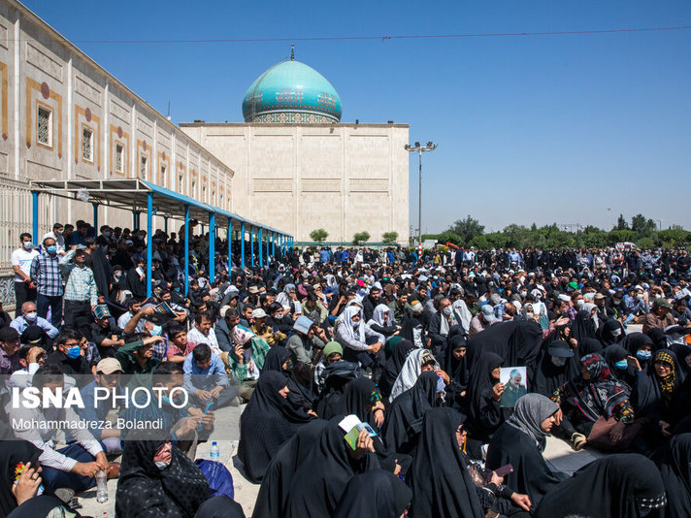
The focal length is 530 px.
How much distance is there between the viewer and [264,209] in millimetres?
37552

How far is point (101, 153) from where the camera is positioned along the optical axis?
57.7 feet

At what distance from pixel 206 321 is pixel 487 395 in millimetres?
3268

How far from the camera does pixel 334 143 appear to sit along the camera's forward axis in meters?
36.7

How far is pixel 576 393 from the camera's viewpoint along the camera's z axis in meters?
5.37

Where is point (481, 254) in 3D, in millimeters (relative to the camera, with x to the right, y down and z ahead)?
(6930, -226, 26904)

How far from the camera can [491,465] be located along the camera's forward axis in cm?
356

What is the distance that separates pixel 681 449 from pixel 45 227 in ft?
42.7

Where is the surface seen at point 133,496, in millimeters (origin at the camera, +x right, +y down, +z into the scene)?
(-1121, 1255, 2846)

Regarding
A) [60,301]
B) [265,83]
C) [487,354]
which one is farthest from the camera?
[265,83]

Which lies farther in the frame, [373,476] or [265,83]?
[265,83]

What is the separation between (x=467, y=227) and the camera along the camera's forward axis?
170 ft

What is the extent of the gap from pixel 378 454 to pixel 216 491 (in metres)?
1.13

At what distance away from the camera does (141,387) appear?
4.52 metres

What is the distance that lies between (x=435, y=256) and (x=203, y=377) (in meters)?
22.7

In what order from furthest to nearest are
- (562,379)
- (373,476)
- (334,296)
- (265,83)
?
(265,83)
(334,296)
(562,379)
(373,476)

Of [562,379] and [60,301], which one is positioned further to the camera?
[60,301]

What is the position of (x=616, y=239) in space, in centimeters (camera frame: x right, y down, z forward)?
(2430, -179, 4715)

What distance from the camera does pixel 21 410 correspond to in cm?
396

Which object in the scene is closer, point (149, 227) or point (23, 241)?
point (23, 241)

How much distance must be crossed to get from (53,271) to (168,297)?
5.00 ft

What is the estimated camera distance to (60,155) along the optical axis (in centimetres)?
1502

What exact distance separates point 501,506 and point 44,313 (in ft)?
21.7
